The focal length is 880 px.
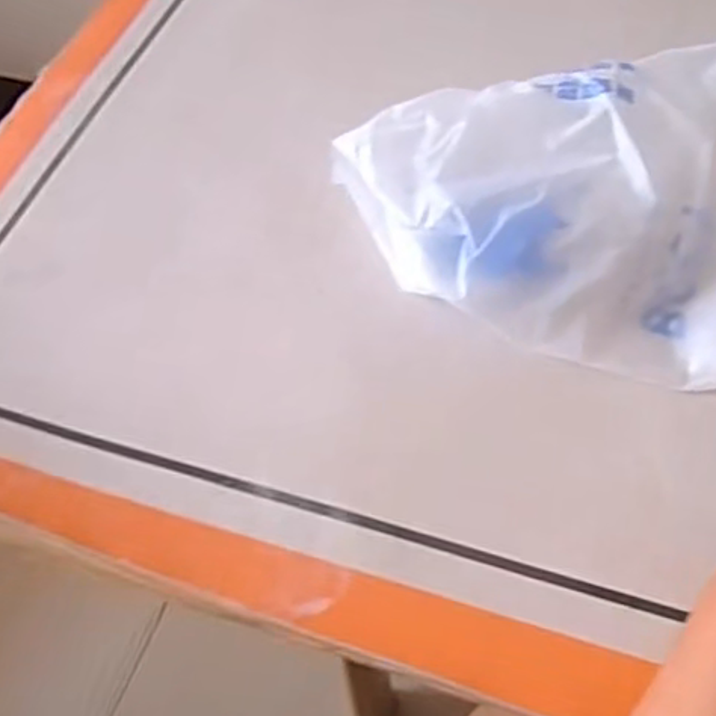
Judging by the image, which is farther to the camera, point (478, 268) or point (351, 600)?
point (478, 268)

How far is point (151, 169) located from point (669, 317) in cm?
22.4

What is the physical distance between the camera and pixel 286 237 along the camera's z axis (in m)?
0.353

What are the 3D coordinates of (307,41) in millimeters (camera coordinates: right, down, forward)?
(-23, -153, 423)

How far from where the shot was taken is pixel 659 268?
31.4 centimetres

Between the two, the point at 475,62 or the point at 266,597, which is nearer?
the point at 266,597

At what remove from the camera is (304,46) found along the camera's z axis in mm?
422

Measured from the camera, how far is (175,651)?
1.037 meters

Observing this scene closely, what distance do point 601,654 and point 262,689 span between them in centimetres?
83.1

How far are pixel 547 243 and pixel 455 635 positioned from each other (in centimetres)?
13.6

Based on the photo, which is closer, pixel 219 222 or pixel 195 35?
pixel 219 222

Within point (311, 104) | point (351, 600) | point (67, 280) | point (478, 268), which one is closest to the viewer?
point (351, 600)

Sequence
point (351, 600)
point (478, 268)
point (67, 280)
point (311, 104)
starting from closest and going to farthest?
point (351, 600) < point (478, 268) < point (67, 280) < point (311, 104)

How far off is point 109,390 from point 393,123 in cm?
14.5

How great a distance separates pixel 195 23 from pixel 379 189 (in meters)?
0.165

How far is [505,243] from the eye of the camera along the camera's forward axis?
0.311 metres

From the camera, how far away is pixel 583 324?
30.6cm

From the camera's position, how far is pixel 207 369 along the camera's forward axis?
33.2 centimetres

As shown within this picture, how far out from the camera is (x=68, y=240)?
0.370 metres

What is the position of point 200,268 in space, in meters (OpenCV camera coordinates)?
(-0.059, -0.036, 0.353)

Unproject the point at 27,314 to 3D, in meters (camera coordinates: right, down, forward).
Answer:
(-0.121, -0.018, 0.354)

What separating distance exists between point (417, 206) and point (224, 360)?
91mm

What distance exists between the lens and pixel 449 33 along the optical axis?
41.6cm
